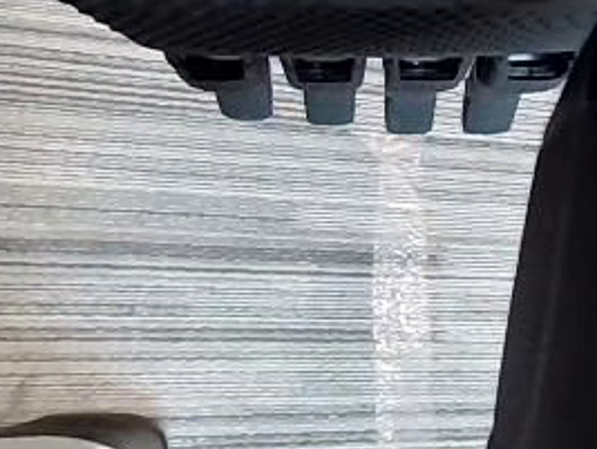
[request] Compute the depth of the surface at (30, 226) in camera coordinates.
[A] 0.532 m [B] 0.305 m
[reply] A
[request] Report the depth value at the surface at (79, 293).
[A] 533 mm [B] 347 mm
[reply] A
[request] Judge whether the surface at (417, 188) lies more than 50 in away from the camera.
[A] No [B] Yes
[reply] A
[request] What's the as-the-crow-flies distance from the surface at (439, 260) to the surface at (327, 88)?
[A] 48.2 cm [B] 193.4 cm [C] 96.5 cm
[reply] A
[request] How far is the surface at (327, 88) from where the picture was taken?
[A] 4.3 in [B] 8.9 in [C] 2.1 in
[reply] A
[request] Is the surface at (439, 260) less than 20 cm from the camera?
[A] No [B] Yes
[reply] A
